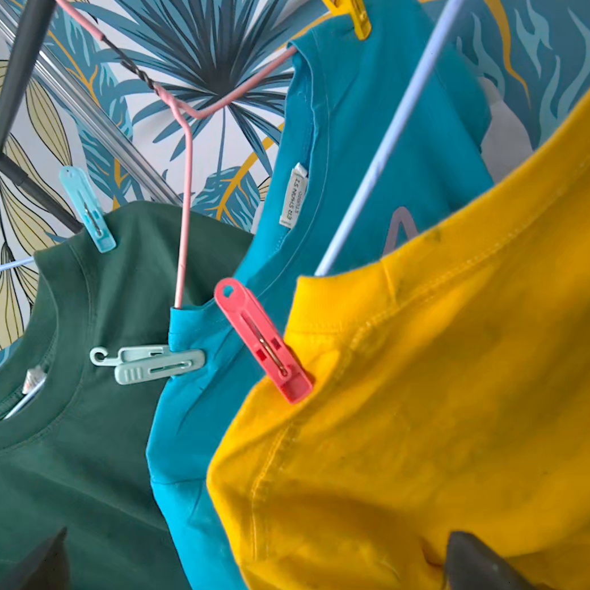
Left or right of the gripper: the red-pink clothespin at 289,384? Right
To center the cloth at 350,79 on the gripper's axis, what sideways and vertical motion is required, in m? Right by 0.061 m, up by 0.117 m
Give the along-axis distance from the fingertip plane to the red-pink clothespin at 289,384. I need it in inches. 3.1 in
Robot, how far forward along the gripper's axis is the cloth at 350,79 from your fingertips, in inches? 9.4 in
